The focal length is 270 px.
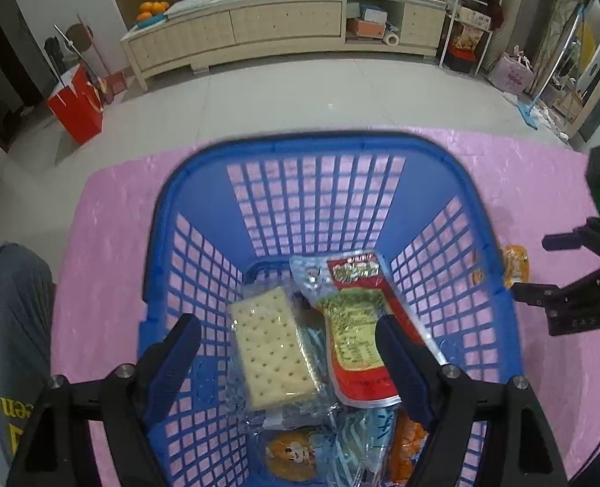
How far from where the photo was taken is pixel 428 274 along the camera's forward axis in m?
0.18

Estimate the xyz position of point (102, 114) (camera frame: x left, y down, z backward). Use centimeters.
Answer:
(113.8, -76.0, -109.7)

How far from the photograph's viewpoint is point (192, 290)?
5.85 inches

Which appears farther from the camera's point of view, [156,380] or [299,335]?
[299,335]

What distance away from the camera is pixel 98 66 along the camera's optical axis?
1094 millimetres

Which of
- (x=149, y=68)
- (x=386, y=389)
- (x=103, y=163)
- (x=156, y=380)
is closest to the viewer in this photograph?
(x=156, y=380)

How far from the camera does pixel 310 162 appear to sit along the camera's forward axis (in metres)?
0.15

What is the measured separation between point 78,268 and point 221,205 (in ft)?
0.81

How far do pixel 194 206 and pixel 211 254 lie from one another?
0.04m

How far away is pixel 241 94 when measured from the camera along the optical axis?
1.06m

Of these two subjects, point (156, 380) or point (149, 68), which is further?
point (149, 68)

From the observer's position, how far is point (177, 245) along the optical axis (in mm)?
136

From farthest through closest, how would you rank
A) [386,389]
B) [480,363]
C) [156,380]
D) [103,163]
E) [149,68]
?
[149,68]
[103,163]
[386,389]
[480,363]
[156,380]

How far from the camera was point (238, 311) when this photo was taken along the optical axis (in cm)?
17.5

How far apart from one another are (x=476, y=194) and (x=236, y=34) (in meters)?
1.40

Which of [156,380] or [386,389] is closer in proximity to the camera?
[156,380]

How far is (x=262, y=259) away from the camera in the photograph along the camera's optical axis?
0.25m

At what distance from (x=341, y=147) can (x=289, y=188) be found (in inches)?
1.83

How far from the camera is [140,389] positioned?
0.196 feet

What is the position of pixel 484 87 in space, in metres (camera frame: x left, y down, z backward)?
(-1.145, -0.951, -1.132)

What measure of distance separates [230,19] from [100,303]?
1333mm

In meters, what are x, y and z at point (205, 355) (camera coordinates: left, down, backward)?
(0.059, 0.071, -0.151)
